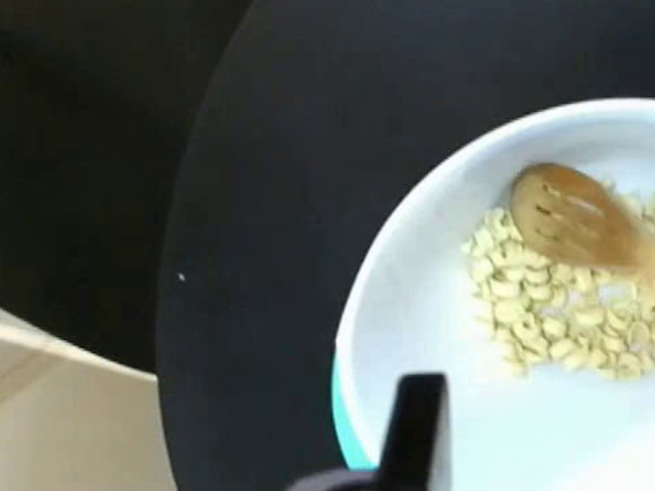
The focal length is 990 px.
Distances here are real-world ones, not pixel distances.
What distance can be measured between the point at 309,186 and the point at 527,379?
198 mm

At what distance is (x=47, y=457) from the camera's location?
1439 millimetres

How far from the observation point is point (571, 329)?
65.5 cm

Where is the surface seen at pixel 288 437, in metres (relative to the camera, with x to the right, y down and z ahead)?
(-0.029, 0.147, 0.772)

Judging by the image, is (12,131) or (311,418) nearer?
(311,418)

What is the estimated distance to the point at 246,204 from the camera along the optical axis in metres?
0.71

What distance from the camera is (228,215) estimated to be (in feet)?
2.35

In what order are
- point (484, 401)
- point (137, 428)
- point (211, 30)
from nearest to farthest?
1. point (484, 401)
2. point (211, 30)
3. point (137, 428)

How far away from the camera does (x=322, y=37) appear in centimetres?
65.3

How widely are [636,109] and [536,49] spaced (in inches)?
6.83

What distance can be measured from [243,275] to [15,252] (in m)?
0.47

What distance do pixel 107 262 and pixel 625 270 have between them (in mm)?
668

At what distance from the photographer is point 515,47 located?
62.8 cm

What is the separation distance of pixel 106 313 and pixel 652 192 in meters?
0.68

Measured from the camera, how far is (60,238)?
110.2 centimetres

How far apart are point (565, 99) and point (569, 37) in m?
0.04

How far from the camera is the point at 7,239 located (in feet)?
3.67

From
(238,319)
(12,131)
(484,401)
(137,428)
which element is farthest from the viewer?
(137,428)

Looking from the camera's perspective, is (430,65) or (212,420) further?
(212,420)

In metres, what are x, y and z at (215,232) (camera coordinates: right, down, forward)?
(-0.074, -0.008, 0.722)

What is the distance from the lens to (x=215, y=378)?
76.6cm

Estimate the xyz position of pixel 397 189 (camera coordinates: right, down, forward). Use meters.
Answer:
(0.048, -0.038, 0.681)

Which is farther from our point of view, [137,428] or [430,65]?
[137,428]
